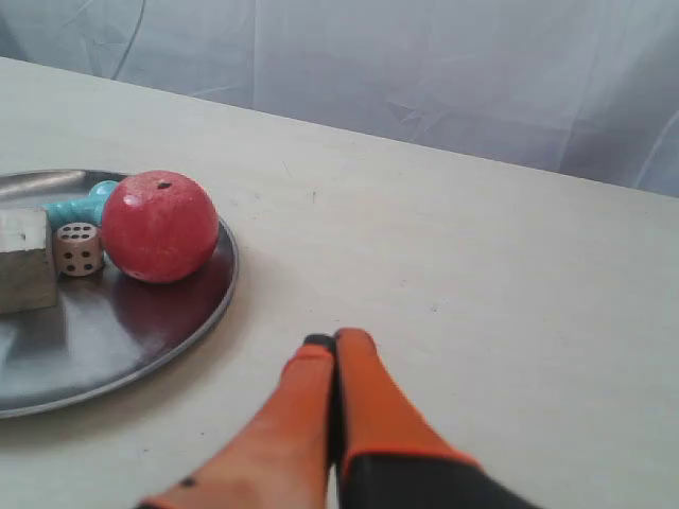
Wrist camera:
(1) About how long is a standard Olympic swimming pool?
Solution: An Olympic swimming pool is 50 metres long.
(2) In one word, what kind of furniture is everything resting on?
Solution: Table
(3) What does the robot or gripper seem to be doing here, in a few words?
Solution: Possibly picking or placing objects
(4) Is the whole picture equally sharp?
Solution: No, the orange and black gripper up close looks blurry, while the things further back are clearer.
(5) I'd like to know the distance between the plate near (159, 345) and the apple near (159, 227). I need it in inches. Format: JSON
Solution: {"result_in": 3.0}
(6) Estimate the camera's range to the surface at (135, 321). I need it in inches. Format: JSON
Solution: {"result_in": 14.0}
